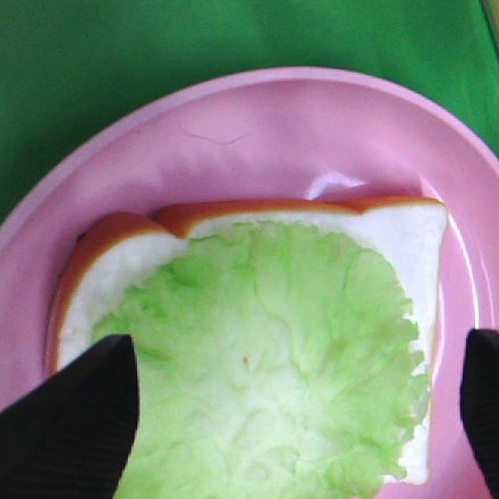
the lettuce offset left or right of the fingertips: Left by 0.3 inches
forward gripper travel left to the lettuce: 1.9 inches
